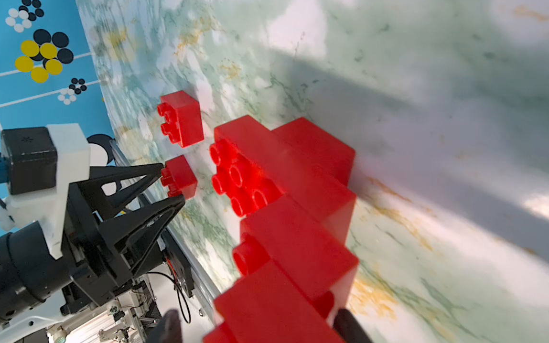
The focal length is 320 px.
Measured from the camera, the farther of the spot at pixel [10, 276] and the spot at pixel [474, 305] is the spot at pixel [10, 276].
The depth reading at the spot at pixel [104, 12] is 0.34m.
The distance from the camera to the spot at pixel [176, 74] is 0.23m.
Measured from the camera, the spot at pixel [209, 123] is 0.22m away.
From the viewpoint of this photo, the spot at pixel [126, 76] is 0.35m away.
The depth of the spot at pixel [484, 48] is 0.08m.
